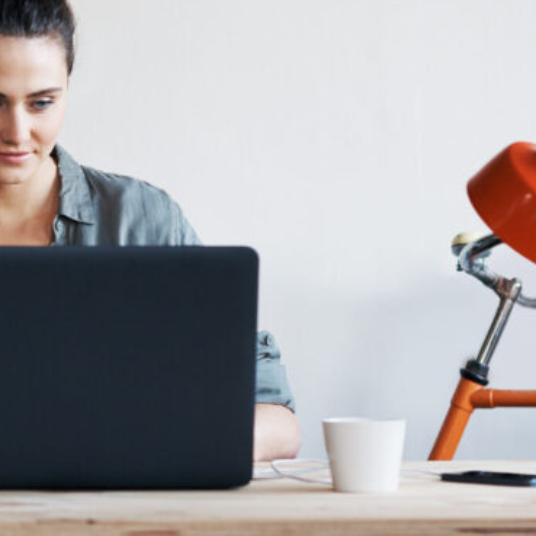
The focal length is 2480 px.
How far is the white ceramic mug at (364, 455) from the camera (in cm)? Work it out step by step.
Endpoints: (324, 446), (404, 446)
True size ≈ 8.2 cm
Apparent size = 404 - 324 = 80 px
Depth = focal length * true size / apparent size = 2480 * 8.2 / 80 = 254.2 cm
